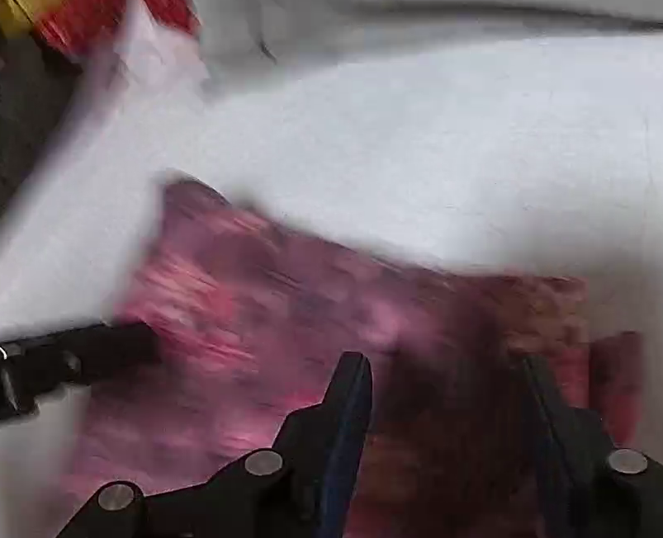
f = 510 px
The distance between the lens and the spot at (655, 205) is 0.172 m.
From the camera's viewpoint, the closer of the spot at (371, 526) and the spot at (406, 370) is the spot at (371, 526).
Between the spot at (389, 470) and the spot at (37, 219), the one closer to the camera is the spot at (389, 470).
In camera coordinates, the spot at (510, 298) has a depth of 0.148 m.
